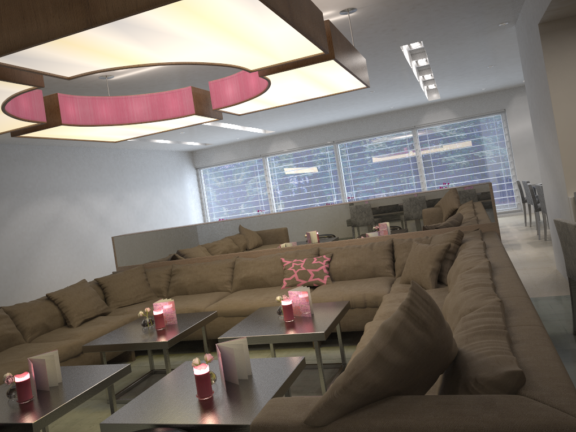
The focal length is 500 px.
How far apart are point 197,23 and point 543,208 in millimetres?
5958

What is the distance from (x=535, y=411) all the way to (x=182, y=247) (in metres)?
4.20

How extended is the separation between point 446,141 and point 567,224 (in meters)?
7.77

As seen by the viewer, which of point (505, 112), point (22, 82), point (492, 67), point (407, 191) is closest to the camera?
point (22, 82)

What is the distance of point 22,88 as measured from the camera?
2422 millimetres

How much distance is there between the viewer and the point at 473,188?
4.09m

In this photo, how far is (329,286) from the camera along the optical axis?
4.00 m

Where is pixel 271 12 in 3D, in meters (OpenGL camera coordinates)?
(-0.07, 0.80, -1.91)

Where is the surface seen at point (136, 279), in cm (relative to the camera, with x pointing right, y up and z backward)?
(-141, -59, -470)

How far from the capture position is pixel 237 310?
13.0 ft

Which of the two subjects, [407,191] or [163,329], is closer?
[163,329]

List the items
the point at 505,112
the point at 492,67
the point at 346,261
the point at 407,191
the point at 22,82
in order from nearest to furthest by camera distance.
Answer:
1. the point at 22,82
2. the point at 346,261
3. the point at 492,67
4. the point at 505,112
5. the point at 407,191

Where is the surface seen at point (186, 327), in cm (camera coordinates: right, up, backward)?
(-68, -74, -339)

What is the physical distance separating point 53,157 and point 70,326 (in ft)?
15.8

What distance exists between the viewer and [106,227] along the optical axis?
9.01 metres

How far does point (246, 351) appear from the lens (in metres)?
2.31

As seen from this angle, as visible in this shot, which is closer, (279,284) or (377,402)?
(377,402)

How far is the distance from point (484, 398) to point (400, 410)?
0.69ft

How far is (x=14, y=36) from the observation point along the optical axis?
186 cm

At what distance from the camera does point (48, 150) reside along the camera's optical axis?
7.92m

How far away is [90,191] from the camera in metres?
8.73

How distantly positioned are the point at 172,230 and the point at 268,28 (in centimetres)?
331

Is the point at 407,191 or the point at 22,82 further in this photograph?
the point at 407,191
